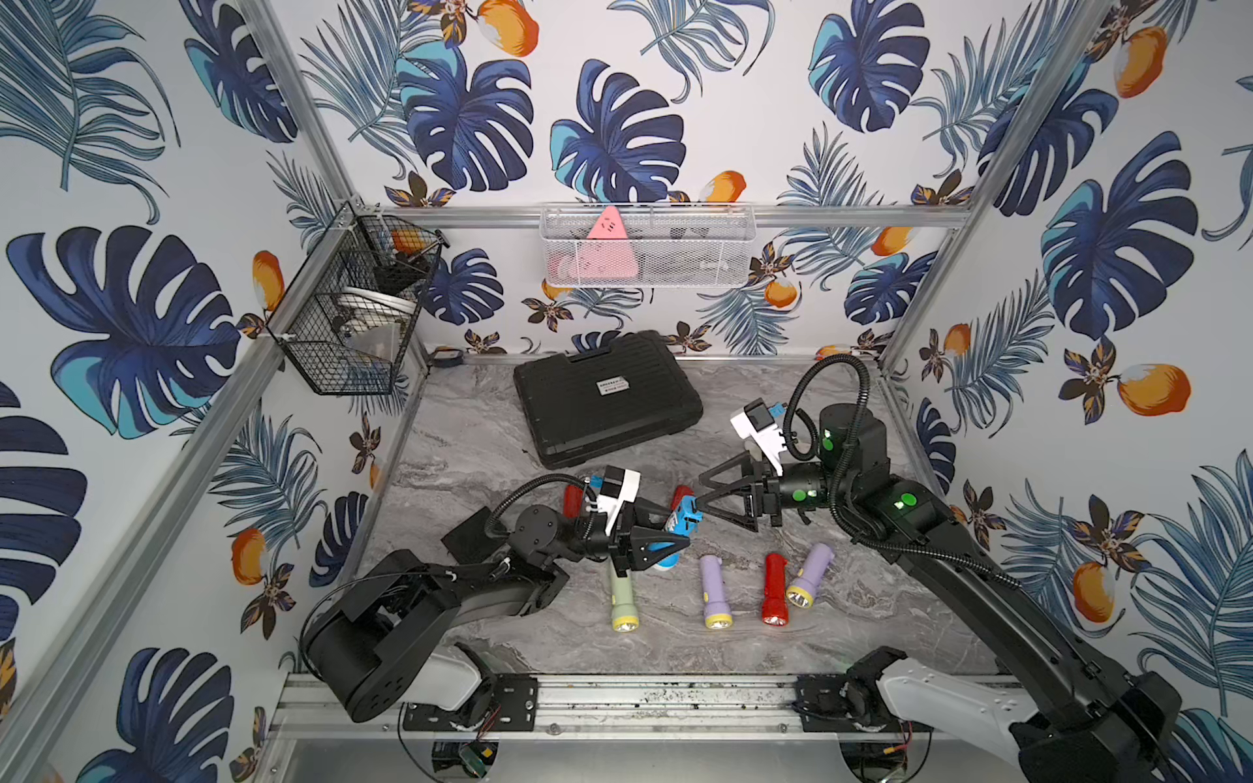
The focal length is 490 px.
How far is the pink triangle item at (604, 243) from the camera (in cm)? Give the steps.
Actual size ≈ 13.1 cm
Opposite edges: (604, 207), (604, 279)
Size in the image = 279 − 207 = 72 px
Depth = focal length × actual size ÷ size in the image = 490 × 13.1 ÷ 72 = 89.2 cm
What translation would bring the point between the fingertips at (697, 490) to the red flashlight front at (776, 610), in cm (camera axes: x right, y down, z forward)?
15.7, 23.1, 17.7
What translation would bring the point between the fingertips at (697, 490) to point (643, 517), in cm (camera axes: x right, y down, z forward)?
-7.1, 4.4, 3.9
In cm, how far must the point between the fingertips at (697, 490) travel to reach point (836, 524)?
17.4
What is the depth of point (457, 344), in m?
1.27
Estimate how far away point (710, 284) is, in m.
0.94
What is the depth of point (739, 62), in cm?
76.6
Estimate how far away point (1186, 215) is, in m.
0.58
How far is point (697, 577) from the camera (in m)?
0.88
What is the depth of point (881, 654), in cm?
68.9
